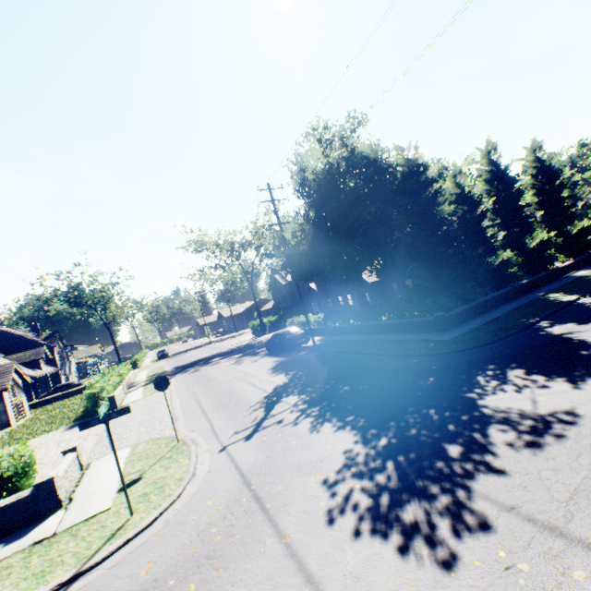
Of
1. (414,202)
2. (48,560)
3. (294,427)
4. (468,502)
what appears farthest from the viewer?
(414,202)

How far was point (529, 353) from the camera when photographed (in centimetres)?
922

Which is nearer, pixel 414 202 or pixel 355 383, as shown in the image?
pixel 355 383

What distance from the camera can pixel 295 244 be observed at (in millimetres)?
19875

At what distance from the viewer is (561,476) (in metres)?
4.40

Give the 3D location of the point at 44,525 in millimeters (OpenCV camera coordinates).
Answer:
(-6019, 5531, 7094)

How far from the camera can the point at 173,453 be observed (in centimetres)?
916

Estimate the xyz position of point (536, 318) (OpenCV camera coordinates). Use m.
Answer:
(10.13, 0.95, 12.39)

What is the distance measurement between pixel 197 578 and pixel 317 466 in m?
2.83

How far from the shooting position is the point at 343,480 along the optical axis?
5715mm

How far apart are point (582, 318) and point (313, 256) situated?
45.8ft

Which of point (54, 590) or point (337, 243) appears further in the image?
point (337, 243)

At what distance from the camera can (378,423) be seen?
7.56 metres

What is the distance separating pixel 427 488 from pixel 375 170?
19.5m

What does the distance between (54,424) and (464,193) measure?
1226 inches

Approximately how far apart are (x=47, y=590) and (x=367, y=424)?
6822 millimetres

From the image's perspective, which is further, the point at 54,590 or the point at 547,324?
the point at 547,324

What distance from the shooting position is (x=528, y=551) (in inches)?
138

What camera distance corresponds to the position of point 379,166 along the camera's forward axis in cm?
2078

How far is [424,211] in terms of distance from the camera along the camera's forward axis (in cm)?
1653

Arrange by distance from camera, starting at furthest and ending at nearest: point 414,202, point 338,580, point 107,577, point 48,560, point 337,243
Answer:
point 337,243 > point 414,202 > point 48,560 > point 107,577 > point 338,580

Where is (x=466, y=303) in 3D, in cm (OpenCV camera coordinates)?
(956, 44, 1650)

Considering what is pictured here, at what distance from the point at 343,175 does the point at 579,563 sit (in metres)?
17.9
